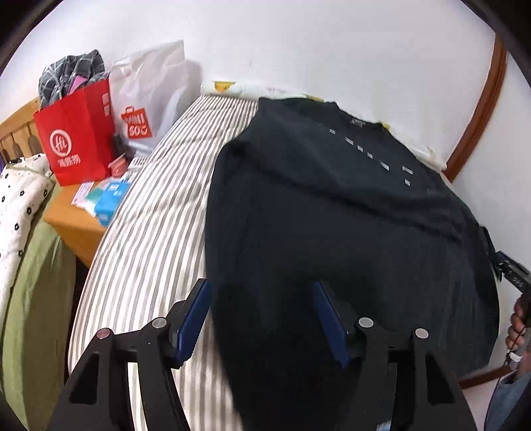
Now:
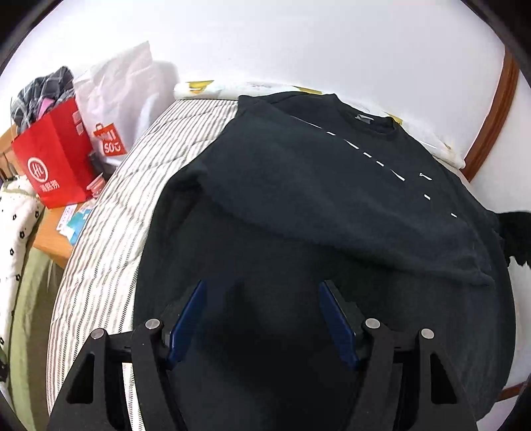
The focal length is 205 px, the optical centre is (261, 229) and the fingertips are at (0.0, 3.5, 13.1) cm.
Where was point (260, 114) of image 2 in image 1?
[279, 113]
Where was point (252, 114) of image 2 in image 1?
[274, 112]
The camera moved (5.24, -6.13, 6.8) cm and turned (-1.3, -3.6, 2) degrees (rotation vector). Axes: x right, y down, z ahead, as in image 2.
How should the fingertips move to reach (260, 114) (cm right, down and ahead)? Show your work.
Match in image 1: (279, 113)
Lens distortion: too large to triangulate
Depth ≈ 28.7 cm
Right of the camera ≈ -0.2 cm
Down from the camera ≈ -18.3 cm
Offset = (right, down, depth) - fingertips = (-0.2, -18.3, 28.7) - (0.0, 3.5, 13.1) = (-0.2, -21.8, 15.6) cm
Is that point where the fingertips would close? no
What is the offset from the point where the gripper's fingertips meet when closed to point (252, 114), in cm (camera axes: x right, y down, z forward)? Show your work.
Match in image 1: (274, 112)
Lens distortion: too large to triangulate
Depth ≈ 28.6 cm
Right of the camera ≈ -1.4 cm
Down from the camera ≈ -18.2 cm
Offset = (right, down, depth) - fingertips = (-1.4, -18.2, 28.6) - (0.0, 3.5, 13.1) = (-1.4, -21.7, 15.5) cm
Is that point where the fingertips would close? no
